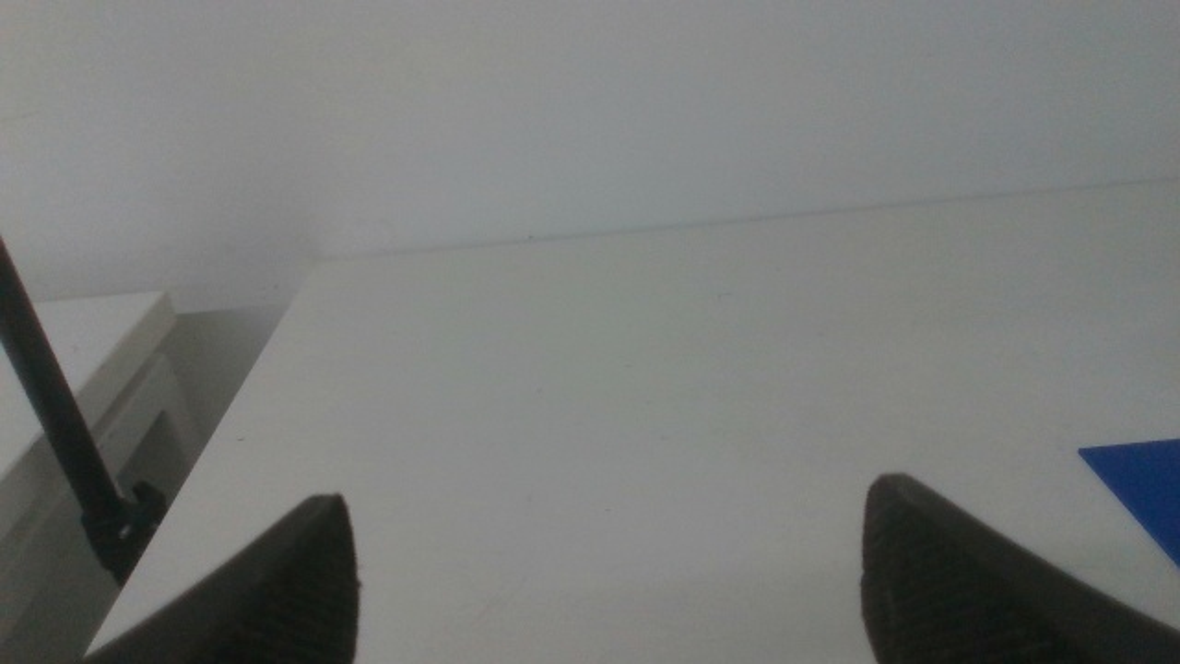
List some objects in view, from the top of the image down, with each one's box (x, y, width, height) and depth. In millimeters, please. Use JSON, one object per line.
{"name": "black metal pole", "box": [0, 238, 166, 349], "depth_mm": 434}
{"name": "white cabinet", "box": [0, 293, 203, 369], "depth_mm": 448}

